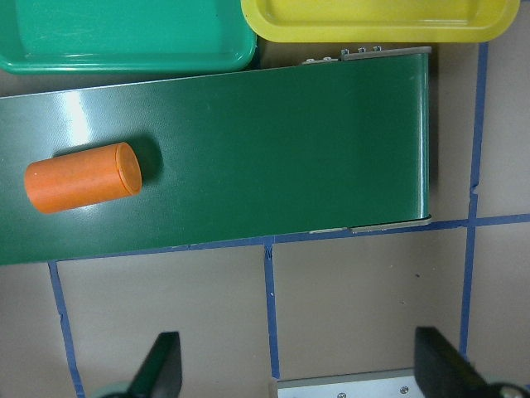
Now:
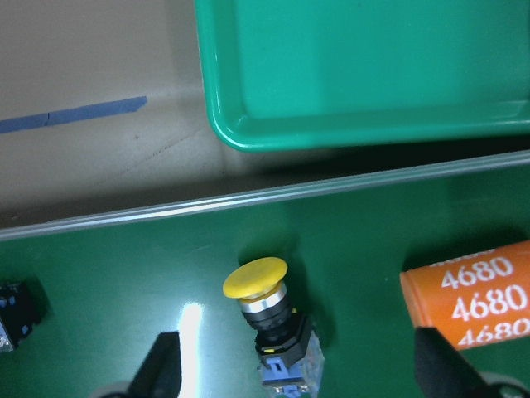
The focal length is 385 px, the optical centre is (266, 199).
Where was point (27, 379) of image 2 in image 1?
out of view
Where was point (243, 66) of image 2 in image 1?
[17, 14]
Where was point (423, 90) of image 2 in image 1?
[147, 41]
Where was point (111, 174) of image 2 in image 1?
out of view
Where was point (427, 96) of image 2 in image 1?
[150, 45]
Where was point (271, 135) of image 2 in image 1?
[32, 63]
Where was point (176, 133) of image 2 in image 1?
out of view
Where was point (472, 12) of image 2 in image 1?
out of view
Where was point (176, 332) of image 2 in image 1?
on the gripper
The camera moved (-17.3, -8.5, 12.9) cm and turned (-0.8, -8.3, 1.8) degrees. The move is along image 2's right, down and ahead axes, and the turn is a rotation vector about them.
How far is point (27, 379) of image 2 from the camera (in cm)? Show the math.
In image 1: out of view, so can't triangulate
Estimated depth ≈ 26.4 cm
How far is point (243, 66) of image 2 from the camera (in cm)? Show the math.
In image 1: (17, 14)
Lens distortion: small
With the camera's turn undone = (17, 14) rotated by (0.8, 8.3, -1.8) degrees = (83, 29)
Disparity in x = 83 - 243 = -160 px
Pixels from centre = 83 - 266 = -183 px
Depth = (focal length × move right - pixels from centre × move ahead) / disparity = (385 × (-17.3) - (-183) × 12.9) / (-160) = (-6660.5 - (-2360.7)) / (-160) = -4299.8 / (-160) = 26.9 cm
